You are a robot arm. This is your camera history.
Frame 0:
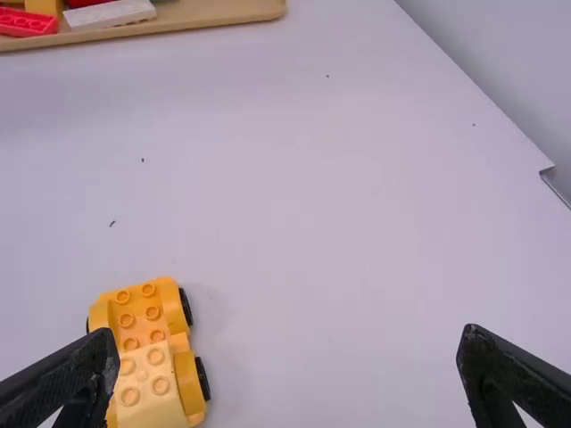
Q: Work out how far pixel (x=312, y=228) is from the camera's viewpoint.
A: 296 mm.
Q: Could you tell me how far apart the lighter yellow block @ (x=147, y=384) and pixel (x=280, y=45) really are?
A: 392 mm.
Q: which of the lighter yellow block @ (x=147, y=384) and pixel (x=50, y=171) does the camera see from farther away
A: Pixel (x=50, y=171).
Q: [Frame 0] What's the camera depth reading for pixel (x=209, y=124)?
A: 347 mm.
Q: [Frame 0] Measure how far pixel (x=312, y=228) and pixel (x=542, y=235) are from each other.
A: 215 mm.
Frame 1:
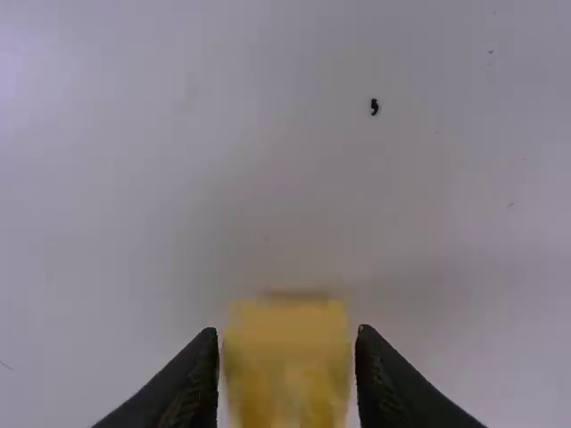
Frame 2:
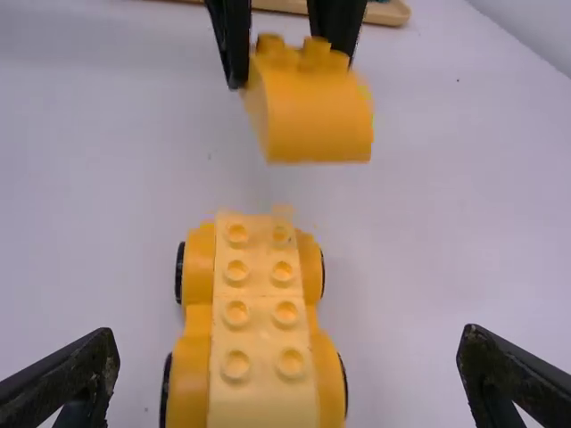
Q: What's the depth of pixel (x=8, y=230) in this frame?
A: 165 mm.
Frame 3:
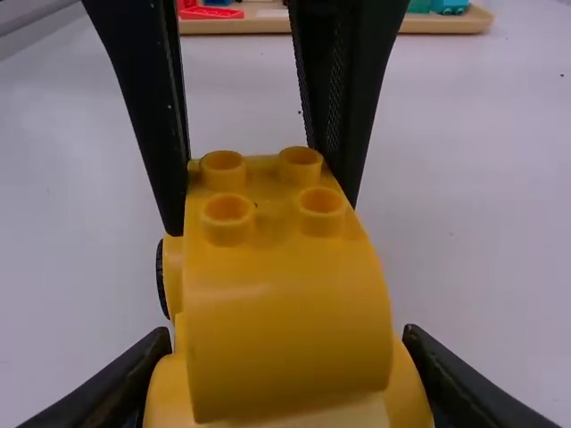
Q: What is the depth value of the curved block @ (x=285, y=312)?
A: 55 mm.
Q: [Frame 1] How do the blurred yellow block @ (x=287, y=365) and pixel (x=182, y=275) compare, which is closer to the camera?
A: The blurred yellow block @ (x=287, y=365).
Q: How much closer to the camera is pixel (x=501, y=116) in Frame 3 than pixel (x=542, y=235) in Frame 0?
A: 90 mm.
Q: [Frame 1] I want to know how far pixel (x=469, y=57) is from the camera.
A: 77 mm.
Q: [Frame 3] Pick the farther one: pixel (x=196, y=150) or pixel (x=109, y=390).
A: Pixel (x=196, y=150).
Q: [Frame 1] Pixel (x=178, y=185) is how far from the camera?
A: 93 mm.
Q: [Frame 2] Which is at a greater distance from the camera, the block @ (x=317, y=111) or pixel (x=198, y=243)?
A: Pixel (x=198, y=243).
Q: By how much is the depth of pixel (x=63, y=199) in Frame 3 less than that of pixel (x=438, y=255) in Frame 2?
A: 31 mm.
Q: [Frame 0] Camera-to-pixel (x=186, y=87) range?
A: 371 mm.
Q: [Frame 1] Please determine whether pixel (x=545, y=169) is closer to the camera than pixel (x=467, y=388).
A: Yes.
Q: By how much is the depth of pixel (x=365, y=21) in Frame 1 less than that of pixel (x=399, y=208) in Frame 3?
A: 84 mm.
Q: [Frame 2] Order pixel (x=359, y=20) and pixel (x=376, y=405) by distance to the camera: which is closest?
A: Pixel (x=359, y=20).
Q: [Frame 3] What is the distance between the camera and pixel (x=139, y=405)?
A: 72 mm.
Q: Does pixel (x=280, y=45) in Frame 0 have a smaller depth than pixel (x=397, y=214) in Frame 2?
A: No.
